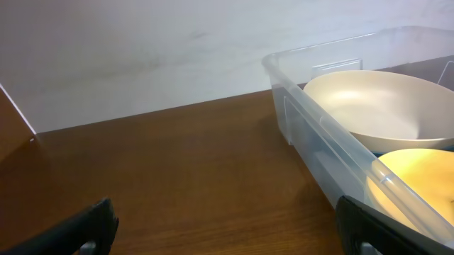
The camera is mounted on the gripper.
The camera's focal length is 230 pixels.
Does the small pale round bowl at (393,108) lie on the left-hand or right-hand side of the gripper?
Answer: Pretty sure it's right.
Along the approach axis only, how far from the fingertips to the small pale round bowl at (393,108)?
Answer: Roughly 282 millimeters ahead of the tips.
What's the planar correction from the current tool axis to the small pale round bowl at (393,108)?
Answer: You'd move 273 millimeters to the right and 64 millimeters down.
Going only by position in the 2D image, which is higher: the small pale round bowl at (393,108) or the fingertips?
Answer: In the 2D image, the small pale round bowl at (393,108) appears higher than the fingertips.
